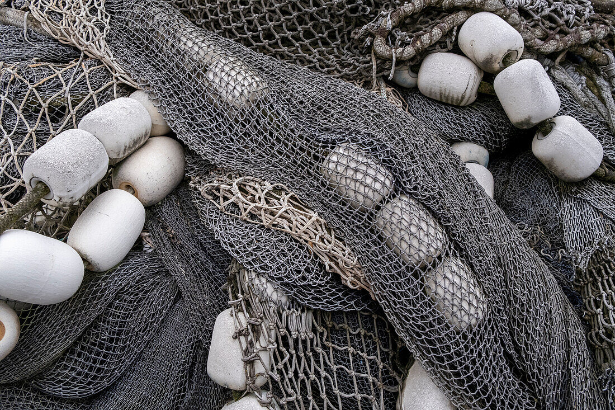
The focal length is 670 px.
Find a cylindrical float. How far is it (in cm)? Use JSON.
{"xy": [67, 165], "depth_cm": 109.6}
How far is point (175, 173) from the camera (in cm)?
129.5
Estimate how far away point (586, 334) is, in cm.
121.9
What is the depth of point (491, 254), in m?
1.172
